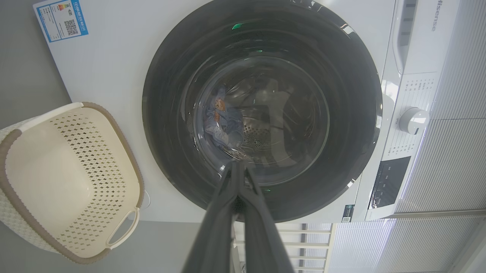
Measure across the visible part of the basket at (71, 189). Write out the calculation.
Actual size: about 27.7 cm
Endpoints: (71, 103), (71, 260)
Apparent size = 260 - 103 = 157 px
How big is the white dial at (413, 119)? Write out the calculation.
Actual size: about 5.3 cm
Endpoints: (409, 133), (418, 108)
Apparent size = sqrt((418 - 409)^2 + (133 - 108)^2) = 27 px
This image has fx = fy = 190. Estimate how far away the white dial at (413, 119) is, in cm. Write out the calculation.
Distance = focal length * actual size / apparent size = 190 * 5.3 / 27 = 37.3 cm
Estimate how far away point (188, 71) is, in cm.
35.6
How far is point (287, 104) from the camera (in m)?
0.419
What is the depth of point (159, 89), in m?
0.366
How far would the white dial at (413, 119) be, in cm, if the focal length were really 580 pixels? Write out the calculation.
Distance = focal length * actual size / apparent size = 580 * 5.3 / 27 = 113.9 cm
